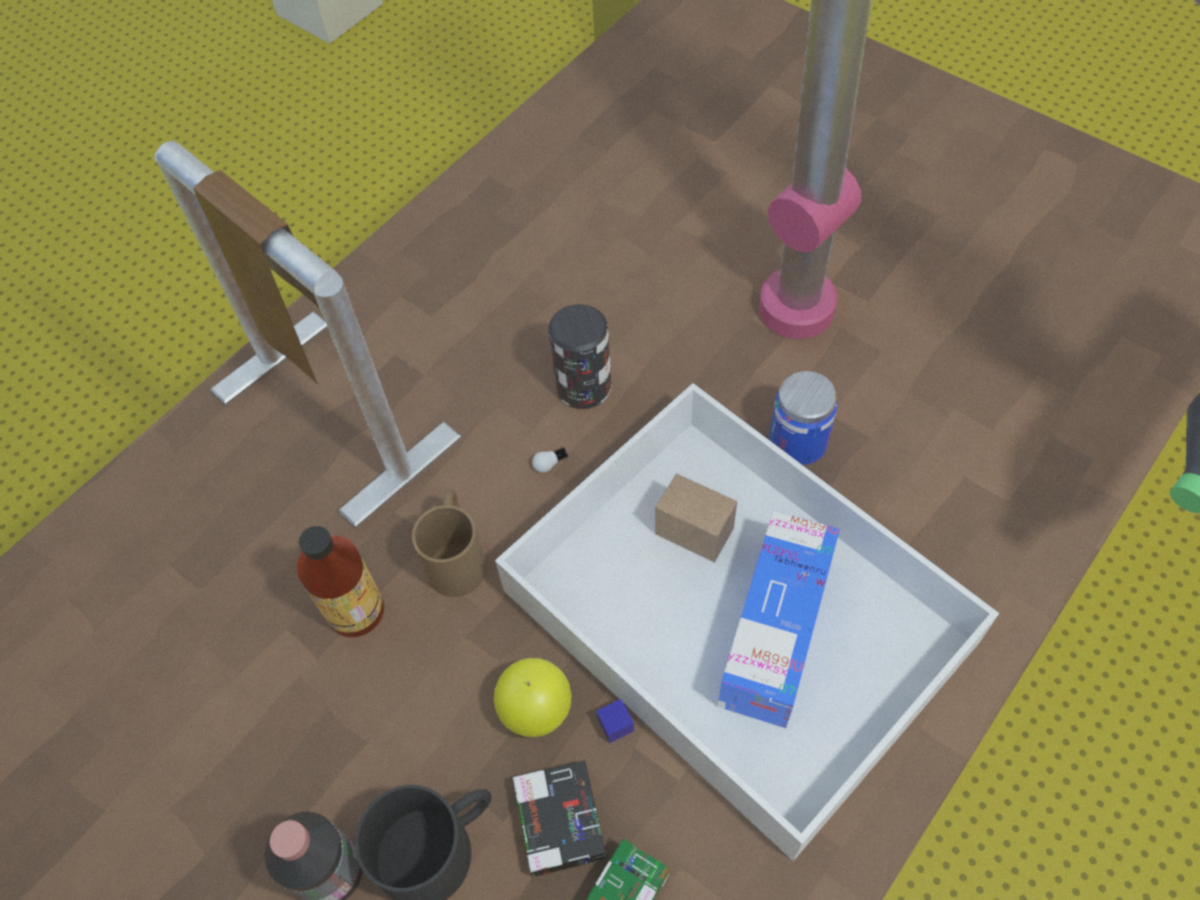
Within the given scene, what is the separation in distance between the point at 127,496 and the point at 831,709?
82.1 centimetres

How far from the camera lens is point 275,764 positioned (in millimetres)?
1105

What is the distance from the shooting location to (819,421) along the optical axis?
1.183 m

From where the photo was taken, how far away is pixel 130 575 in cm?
122.2

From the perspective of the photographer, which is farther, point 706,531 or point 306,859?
point 706,531

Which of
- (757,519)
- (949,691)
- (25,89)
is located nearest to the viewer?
(949,691)

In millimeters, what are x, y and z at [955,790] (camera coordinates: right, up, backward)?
(537, -515, -1672)

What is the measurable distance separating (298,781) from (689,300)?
722mm

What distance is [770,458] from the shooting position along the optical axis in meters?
1.201

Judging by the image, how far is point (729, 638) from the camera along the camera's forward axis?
1151 millimetres

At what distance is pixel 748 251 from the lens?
4.683ft

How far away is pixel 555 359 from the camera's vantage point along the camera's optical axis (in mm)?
1246

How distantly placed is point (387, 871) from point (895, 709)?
51.8cm

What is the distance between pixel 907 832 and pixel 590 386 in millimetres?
574

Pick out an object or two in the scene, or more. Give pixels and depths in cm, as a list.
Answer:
- mug (417, 842): 105.6 cm

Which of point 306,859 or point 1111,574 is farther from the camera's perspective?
point 1111,574

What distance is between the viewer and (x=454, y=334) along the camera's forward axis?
4.520ft

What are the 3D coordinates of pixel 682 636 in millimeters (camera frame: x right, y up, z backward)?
(86, -195, -1154)
